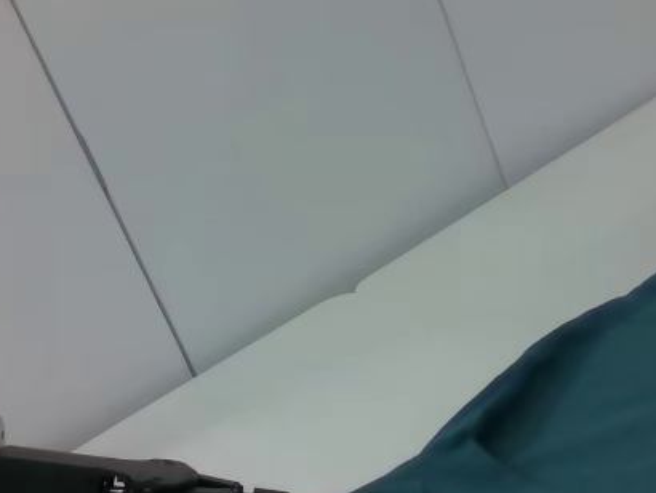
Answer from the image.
Q: the camera and the pale panelled wall at pixel [276, 109] less than 60 centimeters apart? True or false?
A: false
Q: How far is the pale panelled wall at pixel [276, 109] to the surface at [133, 436]? Reply in plain English.
A: Around 32.1 centimeters, point to point.
Q: How far is the surface at [413, 260] away from the surface at [103, 188]? Reply in plain English.
A: My estimate is 29.5 centimeters.
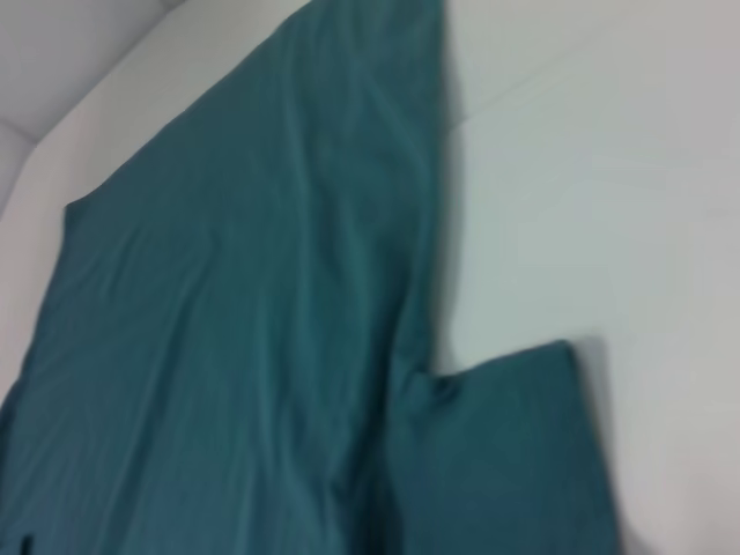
Q: the camera and the surface at [206, 100] less than 40 centimeters apart? True or false?
A: false
Q: How far is the surface at [153, 135] to the shirt at pixel [231, 324]? Reply in plain English.
A: Around 40.3 centimeters, point to point.
Q: How far is the surface at [369, 208] away from the surface at [668, 327]? Reply in plain English.
A: My estimate is 20.2 centimeters.
